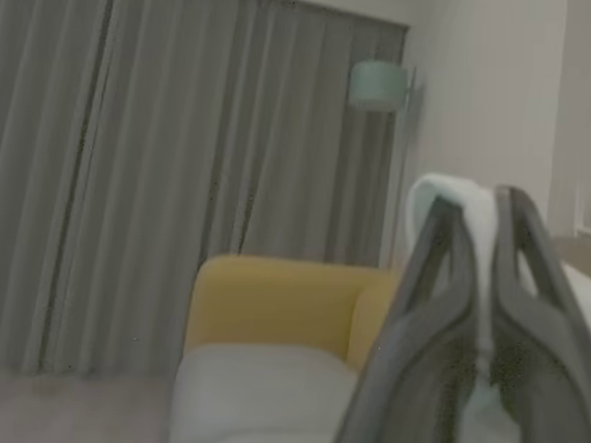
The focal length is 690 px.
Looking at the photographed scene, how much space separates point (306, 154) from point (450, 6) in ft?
3.854

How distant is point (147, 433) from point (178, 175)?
1444 mm

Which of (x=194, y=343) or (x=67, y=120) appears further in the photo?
(x=67, y=120)

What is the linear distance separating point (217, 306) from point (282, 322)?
0.872 ft

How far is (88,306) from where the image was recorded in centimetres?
375.7

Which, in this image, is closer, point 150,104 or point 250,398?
point 250,398

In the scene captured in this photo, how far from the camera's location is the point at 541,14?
2.210 m

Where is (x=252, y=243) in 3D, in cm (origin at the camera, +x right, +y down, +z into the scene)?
(-21.3, 11.4, 387.3)

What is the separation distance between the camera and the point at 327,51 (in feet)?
12.871

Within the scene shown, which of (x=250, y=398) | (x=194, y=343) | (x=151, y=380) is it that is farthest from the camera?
(x=151, y=380)

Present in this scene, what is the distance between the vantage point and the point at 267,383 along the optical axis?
6.972 feet

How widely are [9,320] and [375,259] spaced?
1799 millimetres

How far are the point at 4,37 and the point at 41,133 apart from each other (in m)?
0.503

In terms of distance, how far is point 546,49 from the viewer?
6.996 feet

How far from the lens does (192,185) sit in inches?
150.55

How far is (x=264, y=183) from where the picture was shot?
3877 mm

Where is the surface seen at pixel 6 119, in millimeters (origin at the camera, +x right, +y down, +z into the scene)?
(-1360, -507, 3704)

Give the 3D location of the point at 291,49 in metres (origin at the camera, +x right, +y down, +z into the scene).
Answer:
(-0.025, -0.962, 3.896)

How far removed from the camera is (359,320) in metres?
2.766

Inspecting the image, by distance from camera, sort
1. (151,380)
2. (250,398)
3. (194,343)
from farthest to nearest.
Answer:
(151,380), (194,343), (250,398)

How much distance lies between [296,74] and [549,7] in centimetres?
194.4

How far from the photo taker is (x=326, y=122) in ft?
12.891

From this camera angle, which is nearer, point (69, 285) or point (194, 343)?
point (194, 343)
